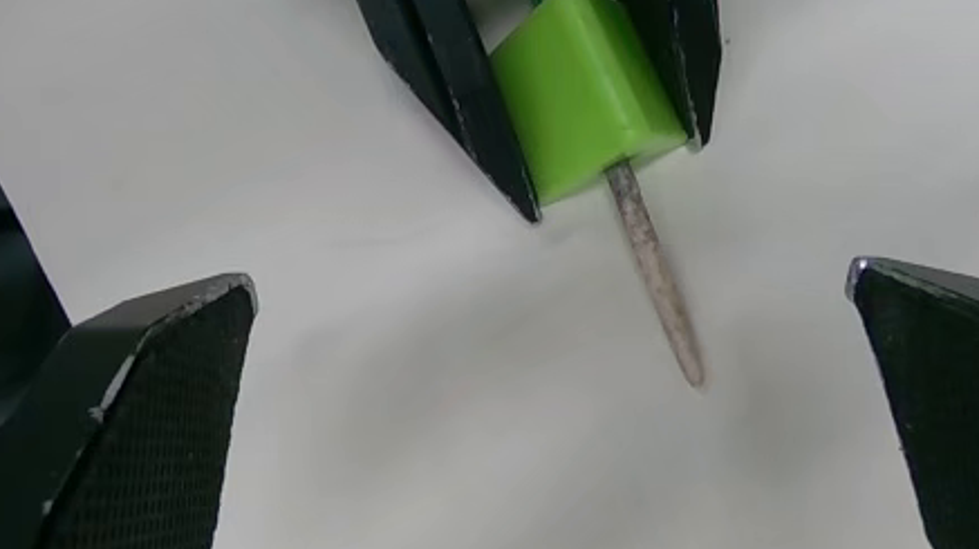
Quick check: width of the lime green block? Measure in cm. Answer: Approx. 2.6 cm
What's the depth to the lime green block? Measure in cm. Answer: Approx. 14.8 cm
